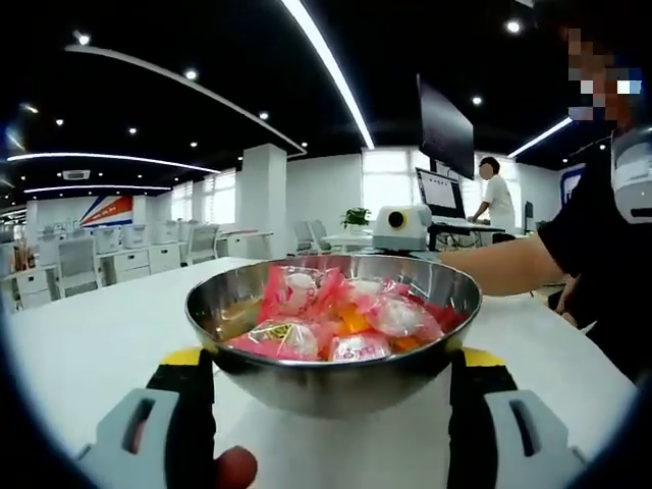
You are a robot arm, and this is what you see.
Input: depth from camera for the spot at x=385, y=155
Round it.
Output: 4.6 meters, roughly.
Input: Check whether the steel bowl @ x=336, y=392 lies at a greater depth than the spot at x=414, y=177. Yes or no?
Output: no
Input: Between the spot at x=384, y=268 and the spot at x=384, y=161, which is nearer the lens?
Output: Going with the spot at x=384, y=268.
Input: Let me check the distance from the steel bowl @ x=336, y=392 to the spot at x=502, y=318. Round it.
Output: It's about 0.4 meters.
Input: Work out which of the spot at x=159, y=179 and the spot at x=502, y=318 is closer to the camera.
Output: The spot at x=502, y=318 is nearer.
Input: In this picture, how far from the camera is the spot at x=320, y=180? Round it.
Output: Maybe 5.0 meters.
